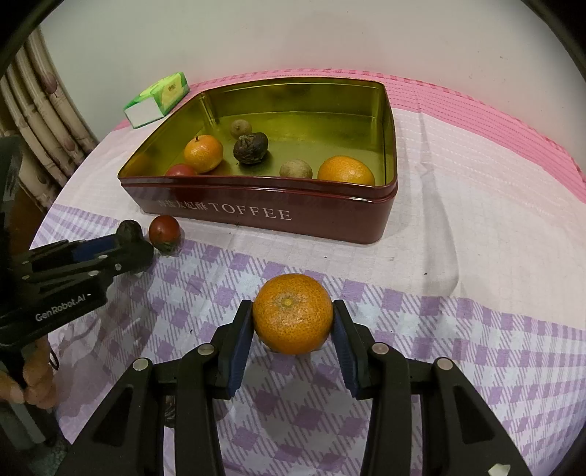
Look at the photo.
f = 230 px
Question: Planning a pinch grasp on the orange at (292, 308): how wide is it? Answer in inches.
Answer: Around 1.5 in across.

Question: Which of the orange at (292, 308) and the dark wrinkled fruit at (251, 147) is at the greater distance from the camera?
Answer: The dark wrinkled fruit is farther.

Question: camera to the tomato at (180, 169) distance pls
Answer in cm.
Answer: Maybe 17.8 cm.

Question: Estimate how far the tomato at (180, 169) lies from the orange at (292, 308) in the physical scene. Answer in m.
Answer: Just about 0.161 m.

